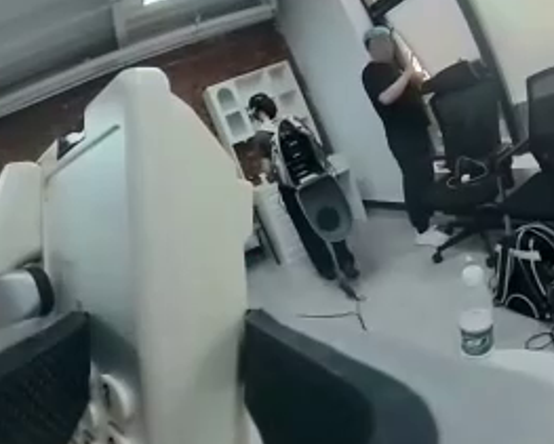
<question>I'd like to know which is nearer the camera: the surface at column 382, row 49 or the surface at column 335, row 57.</question>
<answer>the surface at column 382, row 49</answer>
<question>Tell me the distance between the camera and the surface at column 196, row 76. A rough figure will do.</question>
<answer>3.3m</answer>
<question>distance camera the surface at column 373, row 169
A rough figure will do.</question>
<answer>3.5m</answer>
<question>does the camera sit more than 1.3m from the surface at column 85, row 78</question>
<answer>yes</answer>
<question>Depth of the surface at column 36, row 30 from the viewer? A rough figure will do.</question>
<answer>1.9m</answer>
<question>For this image, determine the depth of the surface at column 333, row 295. A rough figure will do.</question>
<answer>2.4m</answer>
